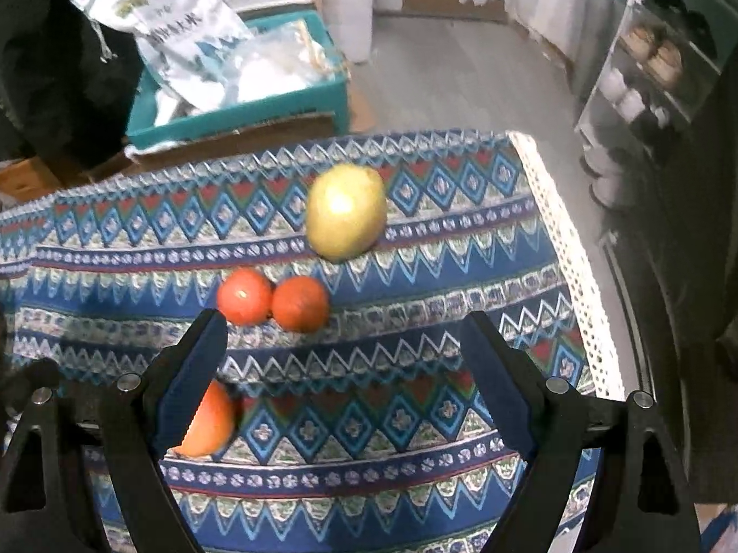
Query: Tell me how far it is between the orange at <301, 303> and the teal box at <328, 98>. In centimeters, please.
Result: My estimate is 33.5 cm.
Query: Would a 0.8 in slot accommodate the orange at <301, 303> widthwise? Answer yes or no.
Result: no
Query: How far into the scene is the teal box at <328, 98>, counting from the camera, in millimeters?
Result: Somewhere near 473 mm.
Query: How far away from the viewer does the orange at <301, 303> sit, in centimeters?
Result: That's 24.6 cm.
